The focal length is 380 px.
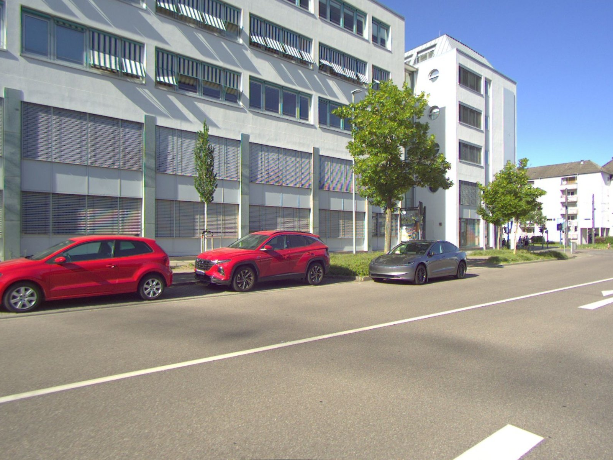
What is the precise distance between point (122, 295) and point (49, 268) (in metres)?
1.81

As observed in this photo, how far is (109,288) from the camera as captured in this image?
316 inches

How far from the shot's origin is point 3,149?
14.4 m

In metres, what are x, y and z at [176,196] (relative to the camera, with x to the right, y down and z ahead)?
(-6.67, -1.67, 19.08)

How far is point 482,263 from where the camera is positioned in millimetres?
21527

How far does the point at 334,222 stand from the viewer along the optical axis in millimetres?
26617

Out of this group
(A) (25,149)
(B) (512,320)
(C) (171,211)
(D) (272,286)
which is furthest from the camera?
(C) (171,211)

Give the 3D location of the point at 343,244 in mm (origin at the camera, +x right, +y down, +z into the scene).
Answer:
(2665, 994, 27371)

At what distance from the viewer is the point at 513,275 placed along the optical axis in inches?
589

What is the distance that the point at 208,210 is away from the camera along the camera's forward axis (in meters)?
20.4

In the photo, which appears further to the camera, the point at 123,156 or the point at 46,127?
the point at 123,156

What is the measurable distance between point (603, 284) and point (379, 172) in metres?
8.19

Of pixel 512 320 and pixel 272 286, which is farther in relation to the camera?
pixel 272 286

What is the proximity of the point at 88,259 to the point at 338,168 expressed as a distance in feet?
67.5

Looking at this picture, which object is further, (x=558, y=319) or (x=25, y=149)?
(x=25, y=149)

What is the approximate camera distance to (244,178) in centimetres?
2155

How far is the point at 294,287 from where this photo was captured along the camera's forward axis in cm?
1122

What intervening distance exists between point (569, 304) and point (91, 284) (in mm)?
10366

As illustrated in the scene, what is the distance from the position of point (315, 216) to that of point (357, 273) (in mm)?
11658

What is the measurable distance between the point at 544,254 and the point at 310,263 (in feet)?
81.5

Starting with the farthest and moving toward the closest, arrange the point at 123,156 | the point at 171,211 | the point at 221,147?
the point at 221,147
the point at 171,211
the point at 123,156

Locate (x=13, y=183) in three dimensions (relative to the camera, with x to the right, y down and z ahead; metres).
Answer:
(-11.74, -1.79, 14.60)

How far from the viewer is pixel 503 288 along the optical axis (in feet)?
36.1
